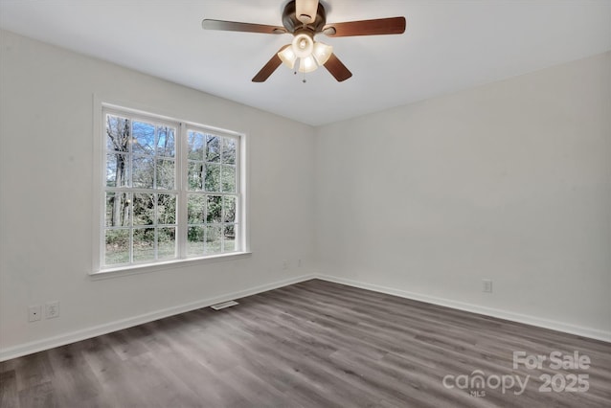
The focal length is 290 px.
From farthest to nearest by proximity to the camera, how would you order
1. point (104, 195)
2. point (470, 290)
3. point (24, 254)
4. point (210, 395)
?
1. point (470, 290)
2. point (104, 195)
3. point (24, 254)
4. point (210, 395)

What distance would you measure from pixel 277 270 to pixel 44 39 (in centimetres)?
357

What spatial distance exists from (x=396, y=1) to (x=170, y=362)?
3.12m

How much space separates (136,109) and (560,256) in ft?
14.8

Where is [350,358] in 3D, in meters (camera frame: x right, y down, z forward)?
(0.35, 1.22, 2.30)

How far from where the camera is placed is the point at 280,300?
12.3 ft

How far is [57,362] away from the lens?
7.32ft

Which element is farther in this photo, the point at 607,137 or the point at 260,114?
the point at 260,114

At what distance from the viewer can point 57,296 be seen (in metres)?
2.53

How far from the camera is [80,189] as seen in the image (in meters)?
2.68

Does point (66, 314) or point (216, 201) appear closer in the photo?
point (66, 314)

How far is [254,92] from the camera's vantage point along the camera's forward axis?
3.58m

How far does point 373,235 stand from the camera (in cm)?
431

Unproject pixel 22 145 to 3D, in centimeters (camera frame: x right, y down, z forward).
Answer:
(-232, -48, 239)

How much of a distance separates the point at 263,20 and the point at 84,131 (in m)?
1.94

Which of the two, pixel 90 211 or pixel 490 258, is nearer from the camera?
pixel 90 211

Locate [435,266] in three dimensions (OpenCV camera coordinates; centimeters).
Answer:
(164, 79, 368)

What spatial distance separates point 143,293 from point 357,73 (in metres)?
3.22

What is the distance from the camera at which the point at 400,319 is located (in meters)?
3.10

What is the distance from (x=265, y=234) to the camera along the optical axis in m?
4.29

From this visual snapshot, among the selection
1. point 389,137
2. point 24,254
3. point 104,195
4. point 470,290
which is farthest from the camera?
point 389,137

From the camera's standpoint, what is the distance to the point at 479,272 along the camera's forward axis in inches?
132

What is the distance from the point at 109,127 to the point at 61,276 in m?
1.47
